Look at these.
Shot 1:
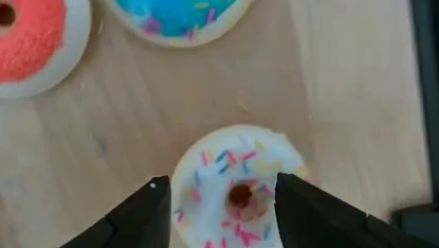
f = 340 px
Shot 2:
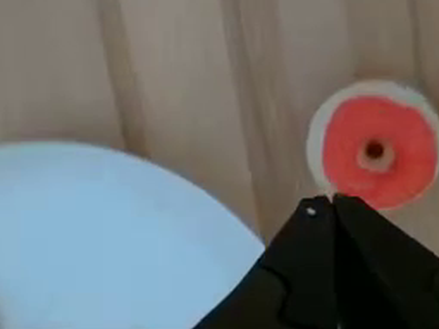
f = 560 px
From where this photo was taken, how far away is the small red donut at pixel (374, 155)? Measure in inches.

7.8

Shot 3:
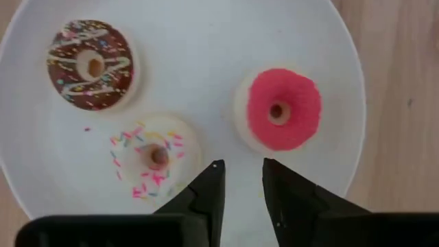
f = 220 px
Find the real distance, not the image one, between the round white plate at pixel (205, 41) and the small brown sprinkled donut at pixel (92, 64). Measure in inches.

2.4

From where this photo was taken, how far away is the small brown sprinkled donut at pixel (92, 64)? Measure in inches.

4.5

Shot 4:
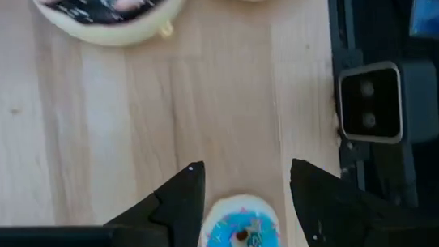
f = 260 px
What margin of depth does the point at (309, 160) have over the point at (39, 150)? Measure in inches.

1.3

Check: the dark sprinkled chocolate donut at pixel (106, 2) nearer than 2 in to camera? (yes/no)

No

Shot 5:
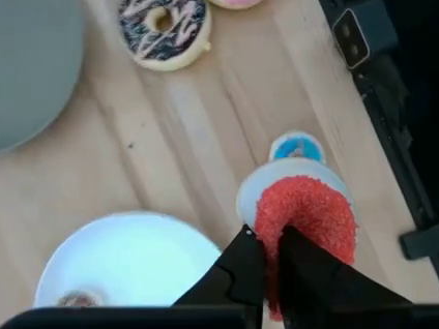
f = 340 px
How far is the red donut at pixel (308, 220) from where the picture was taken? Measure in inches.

3.9

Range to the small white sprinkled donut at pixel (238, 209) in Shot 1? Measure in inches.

4.6

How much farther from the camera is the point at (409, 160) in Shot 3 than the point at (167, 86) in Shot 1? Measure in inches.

1.3

